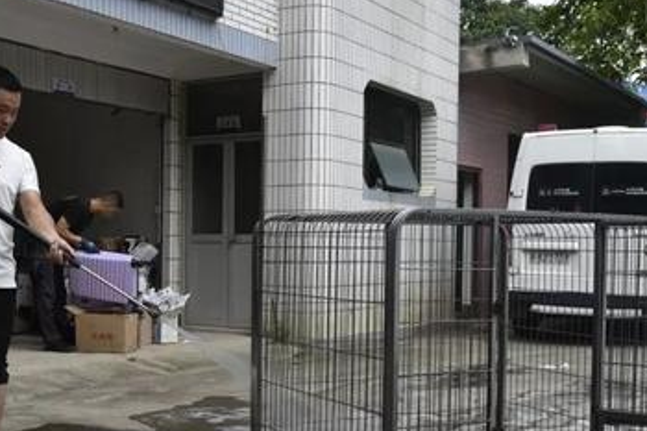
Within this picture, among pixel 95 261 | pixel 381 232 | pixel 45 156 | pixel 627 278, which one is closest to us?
pixel 381 232

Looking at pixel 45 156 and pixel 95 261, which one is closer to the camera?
pixel 95 261

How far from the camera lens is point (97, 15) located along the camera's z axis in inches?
330

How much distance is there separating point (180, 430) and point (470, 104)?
1064 centimetres

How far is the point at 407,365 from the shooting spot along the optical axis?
12.6ft

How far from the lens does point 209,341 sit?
10.4 metres

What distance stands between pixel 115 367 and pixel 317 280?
4807 mm

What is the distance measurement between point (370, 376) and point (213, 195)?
8.02 meters

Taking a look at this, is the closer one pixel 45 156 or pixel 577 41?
pixel 45 156

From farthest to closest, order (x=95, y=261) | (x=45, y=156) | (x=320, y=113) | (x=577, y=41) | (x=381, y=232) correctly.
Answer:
(x=577, y=41) > (x=45, y=156) > (x=320, y=113) > (x=95, y=261) > (x=381, y=232)

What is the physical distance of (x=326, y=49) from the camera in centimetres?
1078

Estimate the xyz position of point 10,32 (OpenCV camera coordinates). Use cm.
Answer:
(-289, -169, 910)

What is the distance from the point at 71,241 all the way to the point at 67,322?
4297 millimetres

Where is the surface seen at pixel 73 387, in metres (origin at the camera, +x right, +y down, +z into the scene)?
(-1.98, 1.36, 7.68)

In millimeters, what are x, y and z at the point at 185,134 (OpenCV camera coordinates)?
(-1628, -959, 11717)

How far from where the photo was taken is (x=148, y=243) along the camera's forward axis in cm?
1121

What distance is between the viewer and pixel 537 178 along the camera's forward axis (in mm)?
12382

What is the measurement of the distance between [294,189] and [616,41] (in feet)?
25.3

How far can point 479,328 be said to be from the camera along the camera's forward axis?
4.09 meters

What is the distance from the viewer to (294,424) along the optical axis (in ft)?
14.3

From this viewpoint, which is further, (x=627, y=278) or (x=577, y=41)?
(x=577, y=41)

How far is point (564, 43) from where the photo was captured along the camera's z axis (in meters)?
17.1

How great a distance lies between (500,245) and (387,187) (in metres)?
8.16
